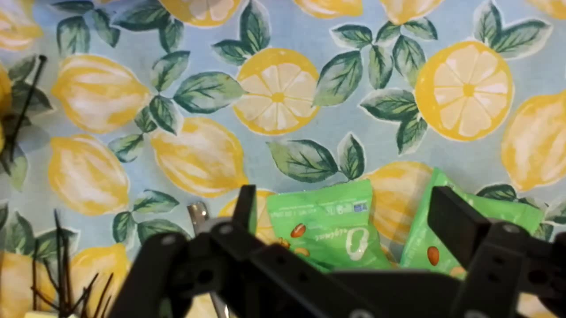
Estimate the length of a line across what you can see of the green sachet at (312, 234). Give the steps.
Actual size ~ 7.5 cm
Endpoints: (279, 240), (371, 224)
Size in pixels = sqrt((371 - 279)**2 + (240 - 224)**2) = 93 px
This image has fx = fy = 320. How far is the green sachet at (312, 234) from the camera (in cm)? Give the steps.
Distance from the camera = focal length * actual size / size in pixels = 320 * 7.5 / 93 = 25.8 cm
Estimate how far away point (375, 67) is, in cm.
27.4
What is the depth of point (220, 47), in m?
0.28
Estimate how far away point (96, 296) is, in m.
0.29
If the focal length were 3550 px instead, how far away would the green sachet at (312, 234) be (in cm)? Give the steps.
Distance from the camera = focal length * actual size / size in pixels = 3550 * 7.5 / 93 = 286.3 cm
